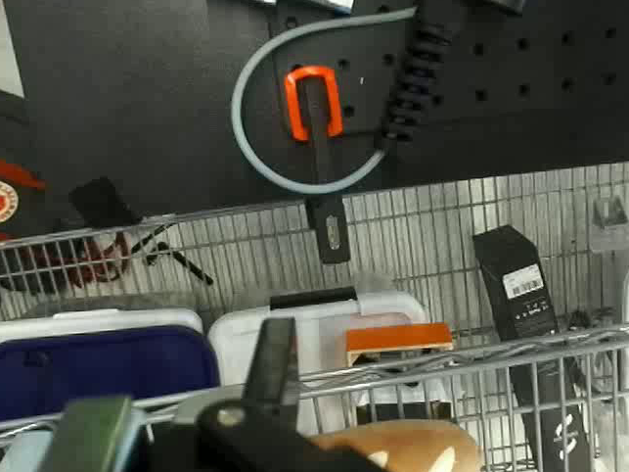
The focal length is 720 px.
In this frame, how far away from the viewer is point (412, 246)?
1159mm

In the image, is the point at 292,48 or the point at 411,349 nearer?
the point at 292,48

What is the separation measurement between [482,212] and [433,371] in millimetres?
663

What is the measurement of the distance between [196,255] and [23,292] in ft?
0.90

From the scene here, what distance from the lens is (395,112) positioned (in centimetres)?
40.5

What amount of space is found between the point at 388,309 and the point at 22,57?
2.044ft

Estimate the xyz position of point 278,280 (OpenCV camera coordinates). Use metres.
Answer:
(-0.060, 0.076, 1.227)

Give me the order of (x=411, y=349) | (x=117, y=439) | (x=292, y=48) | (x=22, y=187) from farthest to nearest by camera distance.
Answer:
1. (x=22, y=187)
2. (x=411, y=349)
3. (x=292, y=48)
4. (x=117, y=439)

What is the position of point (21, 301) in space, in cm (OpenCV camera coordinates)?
(-47.0, 10.6, 119.2)

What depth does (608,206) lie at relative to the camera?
3.640 ft

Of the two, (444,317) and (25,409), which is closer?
(25,409)

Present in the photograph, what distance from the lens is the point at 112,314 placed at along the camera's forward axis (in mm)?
956

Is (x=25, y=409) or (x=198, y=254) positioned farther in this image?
(x=198, y=254)

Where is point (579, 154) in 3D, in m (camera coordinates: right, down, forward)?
(0.164, -0.051, 0.435)

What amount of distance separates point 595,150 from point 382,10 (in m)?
0.15

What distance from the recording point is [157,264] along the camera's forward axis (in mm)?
1218

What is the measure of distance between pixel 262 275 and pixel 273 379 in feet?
3.61

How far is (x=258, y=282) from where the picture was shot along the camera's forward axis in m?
1.23

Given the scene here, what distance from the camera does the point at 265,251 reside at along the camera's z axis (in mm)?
1216

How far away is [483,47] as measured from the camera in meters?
0.41

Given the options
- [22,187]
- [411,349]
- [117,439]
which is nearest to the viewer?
[117,439]

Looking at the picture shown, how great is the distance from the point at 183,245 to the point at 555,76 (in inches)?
34.61

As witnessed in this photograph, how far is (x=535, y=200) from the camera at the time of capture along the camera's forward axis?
1.13m
